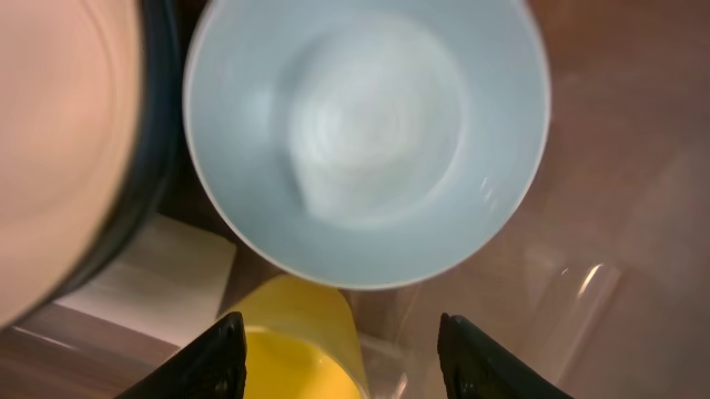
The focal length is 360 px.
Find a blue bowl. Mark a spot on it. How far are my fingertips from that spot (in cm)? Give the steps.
Where the fingertips would meet: at (350, 330), depth ~ 9.5 cm
Blue bowl: at (361, 226), depth ~ 16.3 cm
Forward = object depth - fingertip depth = 16.3 - 9.5 = 6.8 cm
Right of the fingertips ~ 0.4 cm
Down from the fingertips ~ -2.2 cm
Distance = sqrt(forward**2 + right**2 + down**2) = sqrt(6.8**2 + 0.4**2 + (-2.2)**2) = 7.2 cm
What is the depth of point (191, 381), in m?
0.06
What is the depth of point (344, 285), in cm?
12.5
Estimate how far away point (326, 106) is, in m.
0.16
